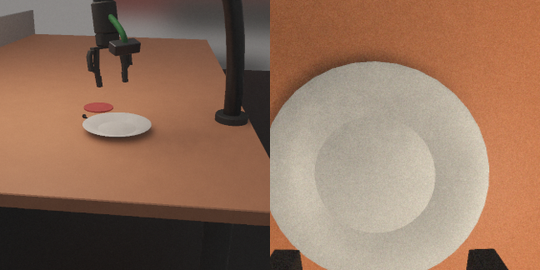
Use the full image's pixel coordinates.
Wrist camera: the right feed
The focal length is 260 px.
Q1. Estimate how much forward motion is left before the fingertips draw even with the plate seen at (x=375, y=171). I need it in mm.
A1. Roughly 116 millimetres

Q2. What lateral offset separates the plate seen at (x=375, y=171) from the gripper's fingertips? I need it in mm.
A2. Left: 6 millimetres

